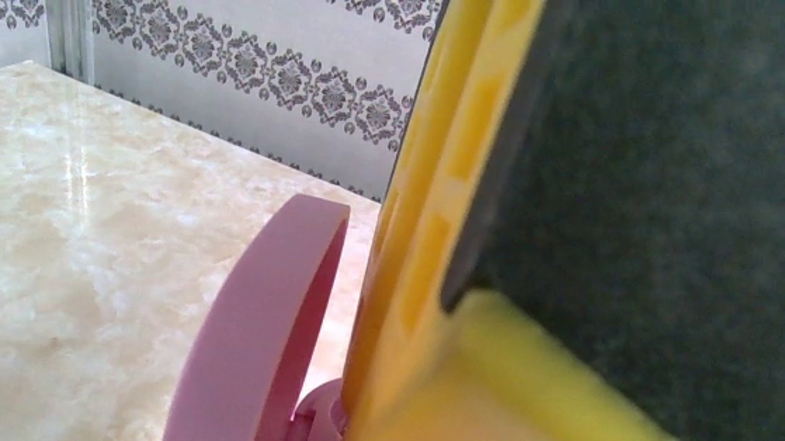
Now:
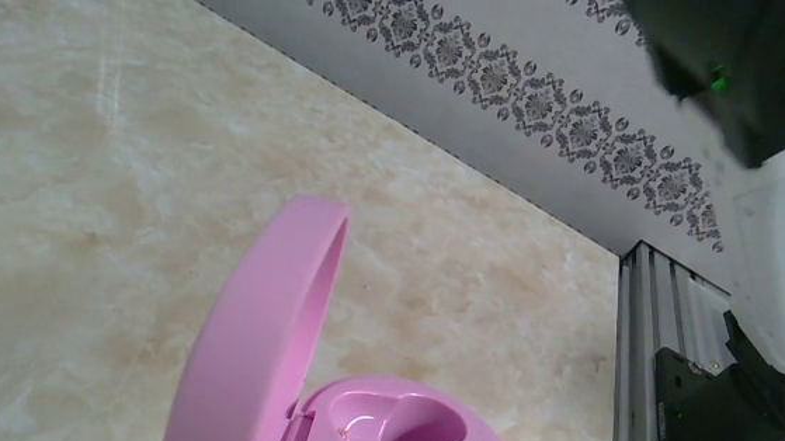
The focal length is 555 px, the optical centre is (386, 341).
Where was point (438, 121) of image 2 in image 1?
[380, 178]
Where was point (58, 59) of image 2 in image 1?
[17, 184]
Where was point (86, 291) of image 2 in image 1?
[51, 392]
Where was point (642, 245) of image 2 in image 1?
hidden
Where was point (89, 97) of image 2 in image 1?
[47, 214]
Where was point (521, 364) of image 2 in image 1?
hidden
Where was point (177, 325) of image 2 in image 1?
[136, 410]
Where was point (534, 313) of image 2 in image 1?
hidden
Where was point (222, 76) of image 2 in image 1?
[170, 172]
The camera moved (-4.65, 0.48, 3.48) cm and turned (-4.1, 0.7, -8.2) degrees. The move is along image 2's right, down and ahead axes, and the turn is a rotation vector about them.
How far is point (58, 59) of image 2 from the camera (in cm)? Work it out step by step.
Match in image 1: (17, 184)
Lens distortion: small
Corrected for the turn = (17, 184) rotated by (4.1, -0.7, 8.2) degrees = (27, 85)
Disparity in x = 27 − 58 = -31 px
Pixels from centre = 27 − 386 = -359 px
Depth = (focal length × move right − pixels from centre × move ahead) ÷ disparity = (555 × (-4.65) − (-359) × 3.48) ÷ (-31) = (-2580.75 − (-1249.32)) ÷ (-31) = -1331.43 ÷ (-31) = 42.9 cm
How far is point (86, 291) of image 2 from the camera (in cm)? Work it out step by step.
Match in image 1: (51, 392)
Lens distortion: small
Corrected for the turn = (51, 392) rotated by (4.1, -0.7, 8.2) degrees = (41, 303)
Disparity in x = 41 − 86 = -45 px
Pixels from centre = 41 − 386 = -345 px
Depth = (focal length × move right − pixels from centre × move ahead) ÷ disparity = (555 × (-4.65) − (-345) × 3.48) ÷ (-45) = (-2580.75 − (-1200.6)) ÷ (-45) = -1380.15 ÷ (-45) = 30.7 cm
